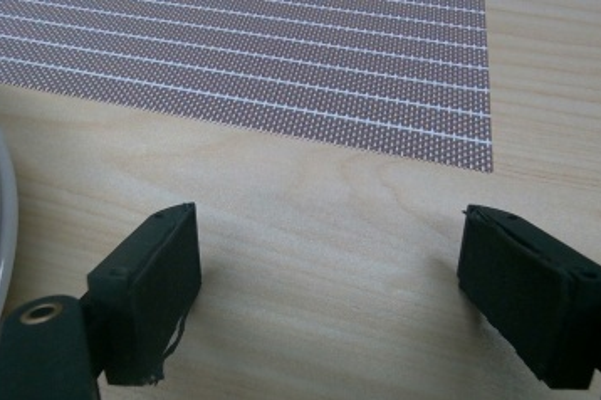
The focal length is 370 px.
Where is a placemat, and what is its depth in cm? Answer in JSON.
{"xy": [353, 73], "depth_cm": 14.4}
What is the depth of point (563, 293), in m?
0.060
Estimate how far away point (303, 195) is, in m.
0.117
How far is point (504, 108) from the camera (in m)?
0.134
